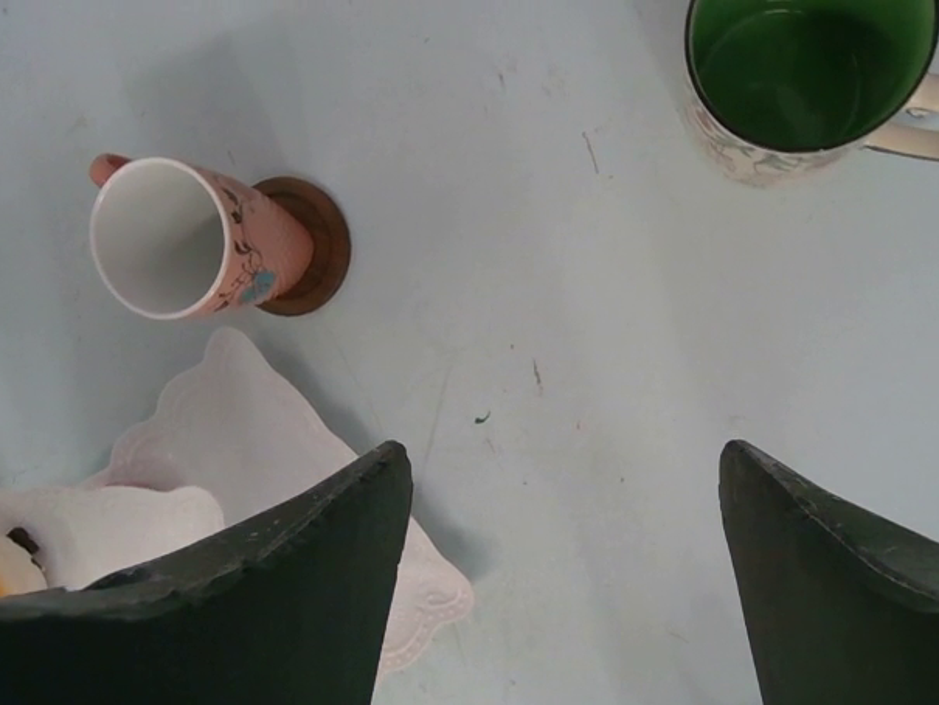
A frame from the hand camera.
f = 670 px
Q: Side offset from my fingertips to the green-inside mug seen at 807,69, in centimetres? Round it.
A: Right by 14 cm
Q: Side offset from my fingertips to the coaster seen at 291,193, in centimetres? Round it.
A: Left by 18 cm
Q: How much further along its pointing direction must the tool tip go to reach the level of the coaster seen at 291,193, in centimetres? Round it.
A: 28 cm
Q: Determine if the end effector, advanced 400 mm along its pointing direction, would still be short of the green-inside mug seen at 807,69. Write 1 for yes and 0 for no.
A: 0
